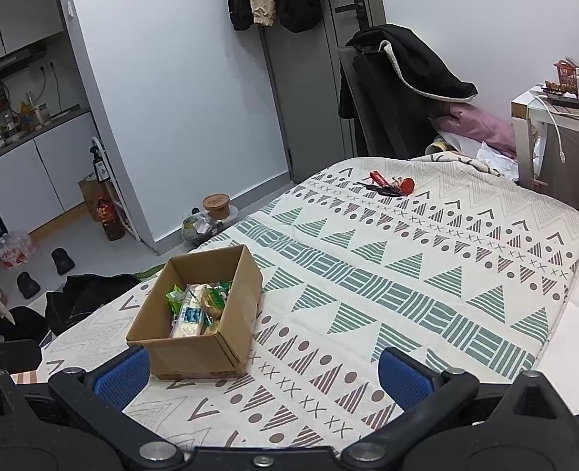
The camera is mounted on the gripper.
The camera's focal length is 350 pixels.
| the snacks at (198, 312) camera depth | 53.7cm |
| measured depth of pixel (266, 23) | 143.9cm |
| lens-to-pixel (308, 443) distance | 35.3cm |
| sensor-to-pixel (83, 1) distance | 109.1cm |
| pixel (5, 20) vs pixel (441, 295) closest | pixel (441, 295) |
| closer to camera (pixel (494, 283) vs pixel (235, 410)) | pixel (235, 410) |
